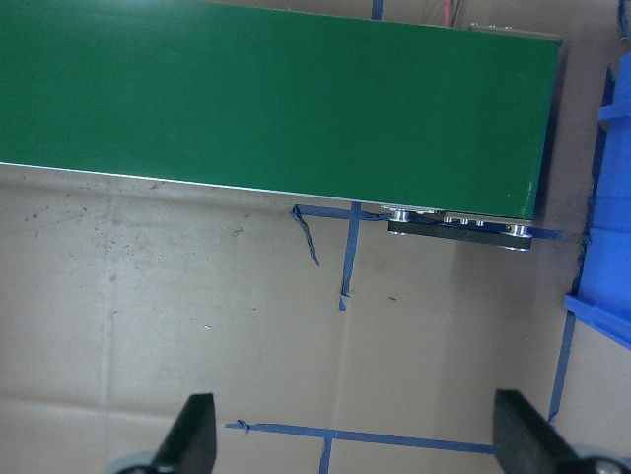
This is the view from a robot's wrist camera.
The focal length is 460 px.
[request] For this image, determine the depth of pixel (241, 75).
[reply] 0.387 m
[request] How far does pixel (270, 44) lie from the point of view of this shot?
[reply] 0.384 m
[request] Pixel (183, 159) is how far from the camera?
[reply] 0.395 m
